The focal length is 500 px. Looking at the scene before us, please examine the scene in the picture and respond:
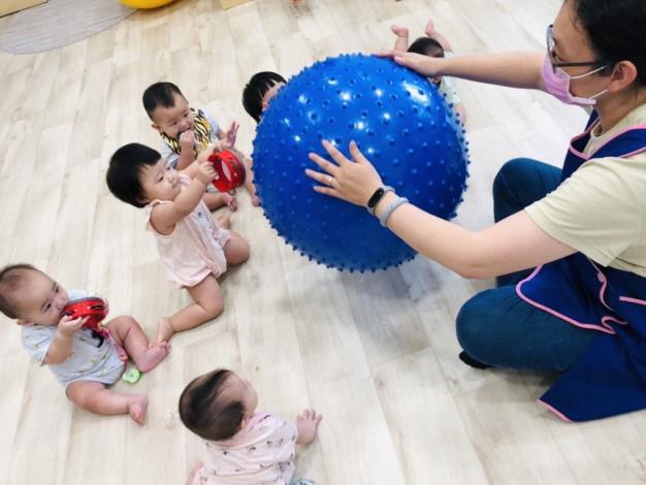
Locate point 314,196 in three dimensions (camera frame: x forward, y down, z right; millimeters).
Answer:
(1256, -115, -22)

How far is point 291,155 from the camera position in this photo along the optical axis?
126 centimetres

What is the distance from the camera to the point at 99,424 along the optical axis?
1.62 metres

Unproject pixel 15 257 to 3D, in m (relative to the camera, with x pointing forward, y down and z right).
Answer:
(2.27, 0.07, -1.38)

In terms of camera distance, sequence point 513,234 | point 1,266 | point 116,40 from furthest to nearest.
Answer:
point 116,40 > point 1,266 > point 513,234

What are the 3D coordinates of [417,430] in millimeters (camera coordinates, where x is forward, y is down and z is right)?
(1378, 516, 259)

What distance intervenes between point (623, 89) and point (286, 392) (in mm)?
1170

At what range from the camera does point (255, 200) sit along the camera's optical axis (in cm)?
215

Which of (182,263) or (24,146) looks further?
(24,146)

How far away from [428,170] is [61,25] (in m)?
3.99

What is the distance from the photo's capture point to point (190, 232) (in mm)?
1718

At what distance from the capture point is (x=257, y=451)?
1.27 meters

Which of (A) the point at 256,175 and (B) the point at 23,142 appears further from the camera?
(B) the point at 23,142

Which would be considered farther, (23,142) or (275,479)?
(23,142)

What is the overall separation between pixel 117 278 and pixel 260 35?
6.10ft

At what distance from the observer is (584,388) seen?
124 centimetres

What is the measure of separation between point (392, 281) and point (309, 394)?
1.56 ft

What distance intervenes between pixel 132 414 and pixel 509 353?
3.73 ft

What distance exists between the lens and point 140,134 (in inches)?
108

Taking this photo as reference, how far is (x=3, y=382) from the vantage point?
1813mm

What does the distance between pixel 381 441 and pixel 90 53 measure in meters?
3.47

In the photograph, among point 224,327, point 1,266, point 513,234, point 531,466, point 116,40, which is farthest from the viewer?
point 116,40

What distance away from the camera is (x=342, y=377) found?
1.53m
